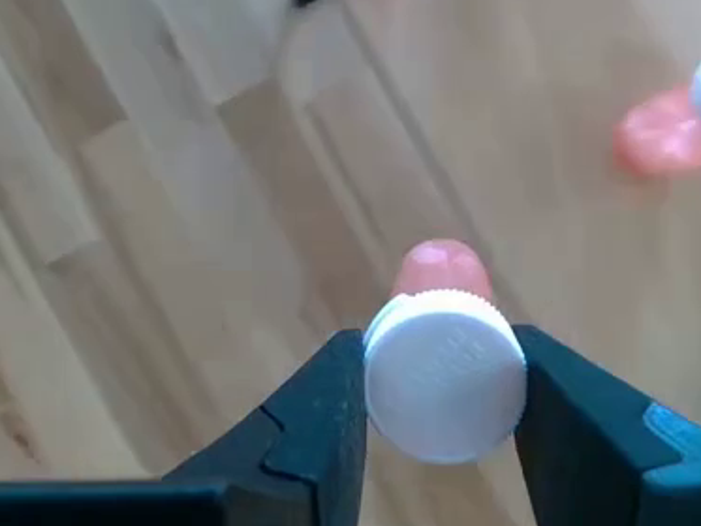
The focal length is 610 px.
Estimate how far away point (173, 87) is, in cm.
33.3
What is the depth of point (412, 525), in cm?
34.9
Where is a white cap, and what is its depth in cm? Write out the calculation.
Position in the image: (444, 367)
Edges: (445, 290), (445, 463)
Apparent span = 463 - 290 = 173 px
Physical span ≈ 2.7 cm
Distance from the camera = focal length × physical span / apparent span = 610 × 2.7 / 173 = 9.5 cm
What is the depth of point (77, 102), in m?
0.332
